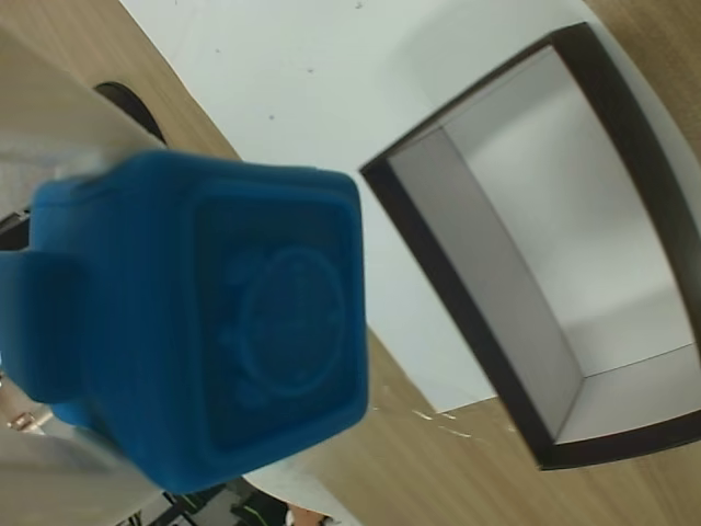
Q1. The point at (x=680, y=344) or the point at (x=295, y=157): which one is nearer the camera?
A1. the point at (x=680, y=344)

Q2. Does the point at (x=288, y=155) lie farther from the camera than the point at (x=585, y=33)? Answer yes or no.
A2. yes

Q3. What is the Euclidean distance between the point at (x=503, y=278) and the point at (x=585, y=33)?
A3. 7.9 inches

